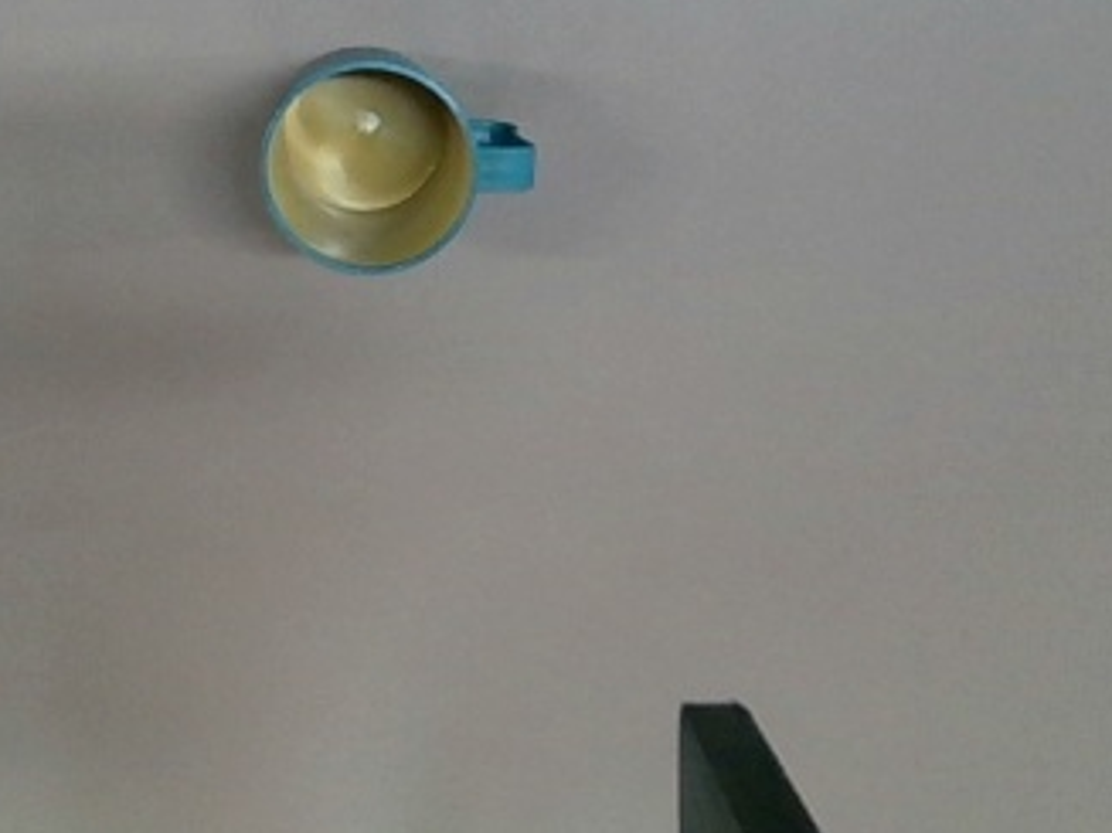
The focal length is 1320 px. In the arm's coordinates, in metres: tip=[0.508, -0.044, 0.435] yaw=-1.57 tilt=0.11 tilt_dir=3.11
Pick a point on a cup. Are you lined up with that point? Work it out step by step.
Cup: pixel (372, 161)
Going straight down, the gripper lands at: (347, 168)
Offset right in the picture ≈ 0.011 m
Offset up in the picture ≈ 0.003 m
Picture right, in the arm's axes = (cos(yaw), sin(yaw)) = (cos(-1.57), sin(-1.57)) = (0.001, -1.000)
Picture up, in the arm's axes = (-sin(yaw), cos(yaw)) = (1.000, 0.001)
Move = offset right × picture right + offset up × picture up = 0.011 × (0.001, -1.000) + 0.003 × (1.000, 0.001) = (0.003, -0.011) m
Target = tip + move = (0.508, -0.044) + (0.003, -0.011) = (0.511, -0.055) m
Distance to move = √(0.003² + (-0.011)²) = 0.011 m
Lined up (within 0.02 m)? 0.011 < 0.02, so yes
